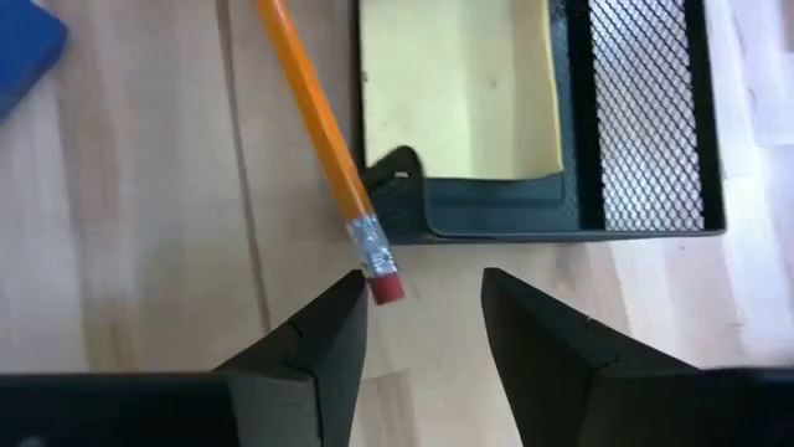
If only the gripper can be moved, which way, left or right, should it go in the camera image to line up with the blue eraser located at (31, 30)?
left
Were the blue eraser located at (31, 30) exchanged with an item placed at the very middle of the picture, in which direction, right or left, would the blue eraser located at (31, 30) be carried?
right
